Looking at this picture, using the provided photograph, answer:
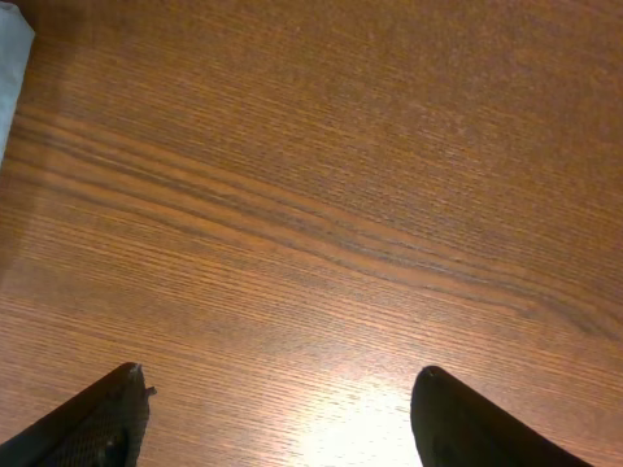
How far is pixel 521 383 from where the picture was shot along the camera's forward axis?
0.858 ft

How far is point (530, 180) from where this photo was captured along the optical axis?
24.6 cm

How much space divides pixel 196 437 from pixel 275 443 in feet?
0.148

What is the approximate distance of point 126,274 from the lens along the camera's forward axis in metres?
0.215

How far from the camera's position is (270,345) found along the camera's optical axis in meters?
0.233

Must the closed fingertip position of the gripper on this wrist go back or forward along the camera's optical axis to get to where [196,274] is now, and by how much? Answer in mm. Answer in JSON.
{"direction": "forward", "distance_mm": 127}

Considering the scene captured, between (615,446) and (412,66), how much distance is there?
0.266m

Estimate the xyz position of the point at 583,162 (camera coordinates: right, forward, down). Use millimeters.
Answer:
(154, 250, -40)

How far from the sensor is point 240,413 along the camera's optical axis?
23.5 centimetres

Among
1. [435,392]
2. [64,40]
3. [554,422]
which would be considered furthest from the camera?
[554,422]

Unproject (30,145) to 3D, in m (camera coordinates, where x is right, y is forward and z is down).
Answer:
(-0.141, 0.200, -0.044)

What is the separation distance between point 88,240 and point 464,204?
20.3 cm

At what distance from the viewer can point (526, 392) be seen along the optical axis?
263 millimetres

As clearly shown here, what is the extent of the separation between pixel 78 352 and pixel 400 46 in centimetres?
23.6

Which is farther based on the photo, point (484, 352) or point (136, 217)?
point (484, 352)

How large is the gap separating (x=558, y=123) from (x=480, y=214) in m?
0.067

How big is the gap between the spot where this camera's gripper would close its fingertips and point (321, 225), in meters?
0.141

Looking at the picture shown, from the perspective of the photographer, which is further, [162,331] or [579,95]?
[579,95]

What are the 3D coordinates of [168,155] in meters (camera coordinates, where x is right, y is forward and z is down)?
(-0.074, 0.212, -0.040)

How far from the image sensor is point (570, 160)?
9.78 inches

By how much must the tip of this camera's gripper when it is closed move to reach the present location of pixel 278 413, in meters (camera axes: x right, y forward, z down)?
(-0.012, 0.144, 0.068)

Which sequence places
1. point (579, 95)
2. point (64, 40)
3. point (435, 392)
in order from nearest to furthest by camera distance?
point (435, 392) → point (64, 40) → point (579, 95)

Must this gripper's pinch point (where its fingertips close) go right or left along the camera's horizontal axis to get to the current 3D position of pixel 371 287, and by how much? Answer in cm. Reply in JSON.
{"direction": "right", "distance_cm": 4.1}

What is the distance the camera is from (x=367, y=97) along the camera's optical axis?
0.225 meters

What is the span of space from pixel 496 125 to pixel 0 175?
0.861ft

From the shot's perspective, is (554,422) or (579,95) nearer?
(579,95)

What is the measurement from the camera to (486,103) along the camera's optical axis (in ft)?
0.775
